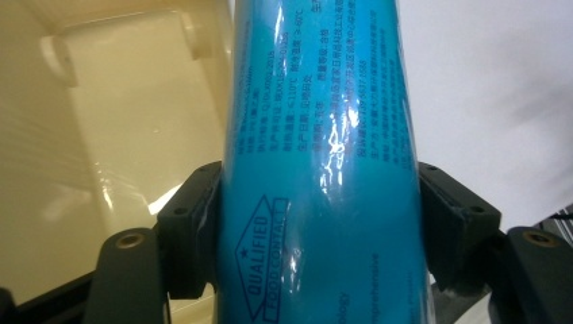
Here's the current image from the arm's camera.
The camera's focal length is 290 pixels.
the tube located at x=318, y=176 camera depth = 6.9 centimeters
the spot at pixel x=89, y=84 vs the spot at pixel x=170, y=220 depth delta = 23.9 centimeters
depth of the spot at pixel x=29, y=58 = 25.9 centimeters
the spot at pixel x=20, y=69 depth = 24.4 centimeters
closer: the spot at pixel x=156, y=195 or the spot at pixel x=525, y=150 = the spot at pixel x=156, y=195
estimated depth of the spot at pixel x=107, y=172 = 29.5 centimeters
